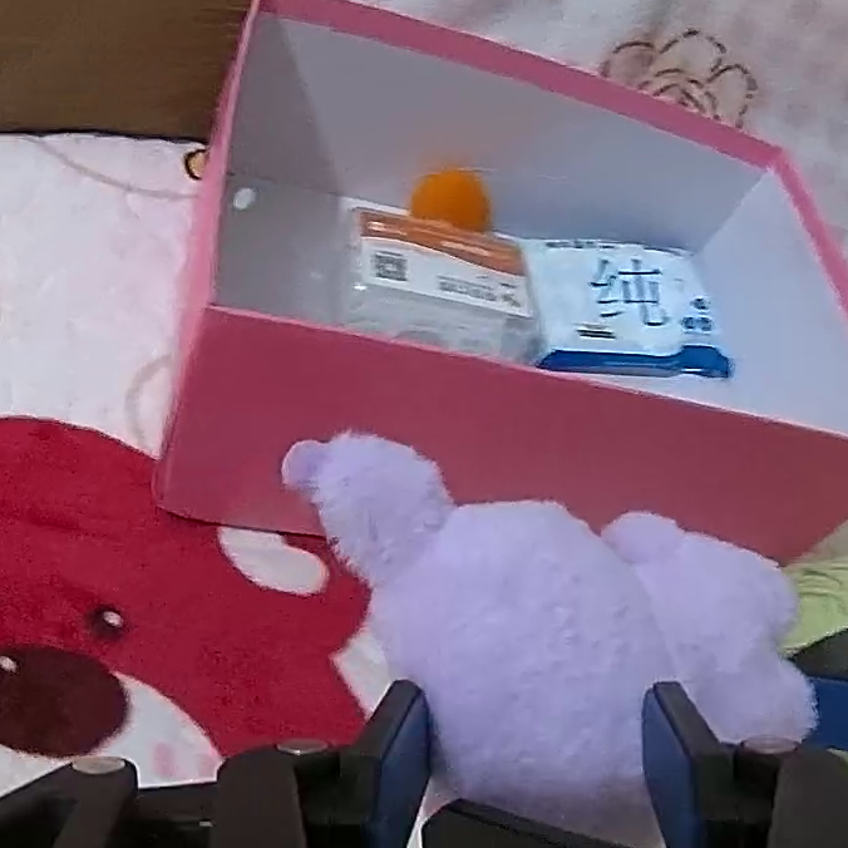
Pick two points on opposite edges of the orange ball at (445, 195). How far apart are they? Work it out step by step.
True size ≈ 3.8 cm
Opposite edges: (413, 187), (490, 206)
Size in the image = √((490 - 413)² + (206 - 187)²) = 79 px
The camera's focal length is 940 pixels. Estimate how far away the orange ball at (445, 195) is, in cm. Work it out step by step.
Depth = focal length × true size / size in the image = 940 × 3.8 / 79 = 45.2 cm
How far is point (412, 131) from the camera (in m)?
0.425
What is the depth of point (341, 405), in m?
0.279
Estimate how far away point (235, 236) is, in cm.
40.6
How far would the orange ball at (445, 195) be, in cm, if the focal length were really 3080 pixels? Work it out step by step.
Depth = focal length × true size / size in the image = 3080 × 3.8 / 79 = 148.2 cm
